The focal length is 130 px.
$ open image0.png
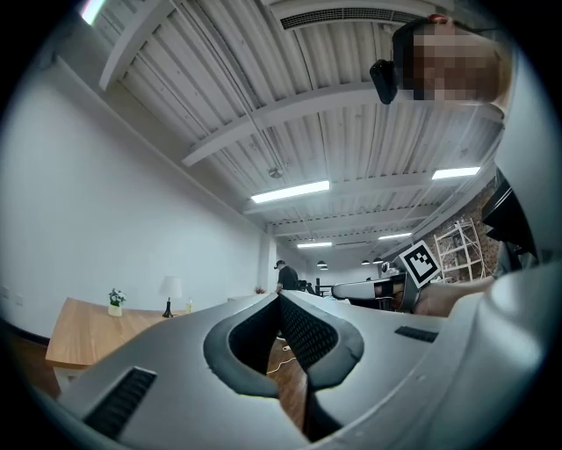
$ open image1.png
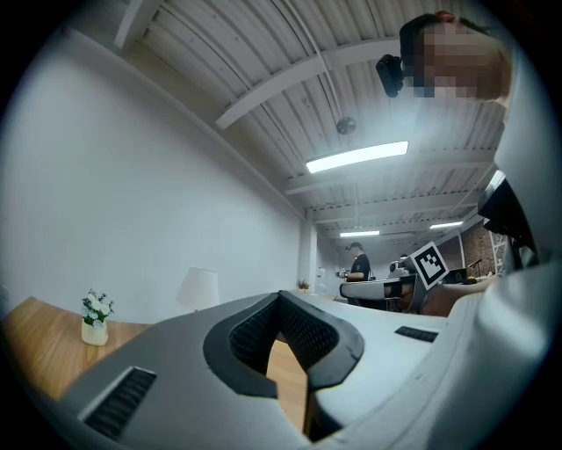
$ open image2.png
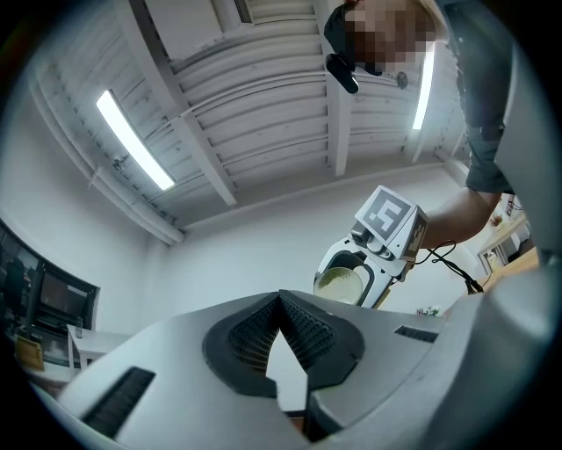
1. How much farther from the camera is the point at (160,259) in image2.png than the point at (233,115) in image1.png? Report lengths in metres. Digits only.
0.54
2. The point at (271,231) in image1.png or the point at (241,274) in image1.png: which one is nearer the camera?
point at (241,274) in image1.png
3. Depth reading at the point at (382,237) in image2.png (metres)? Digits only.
0.15
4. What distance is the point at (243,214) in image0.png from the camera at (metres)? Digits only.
2.54
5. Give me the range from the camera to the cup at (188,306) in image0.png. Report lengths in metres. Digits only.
0.70
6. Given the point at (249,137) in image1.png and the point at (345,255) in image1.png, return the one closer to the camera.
point at (249,137) in image1.png
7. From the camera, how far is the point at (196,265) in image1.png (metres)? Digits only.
1.01
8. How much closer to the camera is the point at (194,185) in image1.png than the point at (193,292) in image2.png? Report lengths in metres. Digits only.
0.25
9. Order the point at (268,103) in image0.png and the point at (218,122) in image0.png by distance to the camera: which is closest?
point at (268,103) in image0.png
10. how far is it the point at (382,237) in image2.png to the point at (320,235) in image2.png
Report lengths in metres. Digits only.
1.26
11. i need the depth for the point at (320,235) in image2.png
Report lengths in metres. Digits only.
1.37
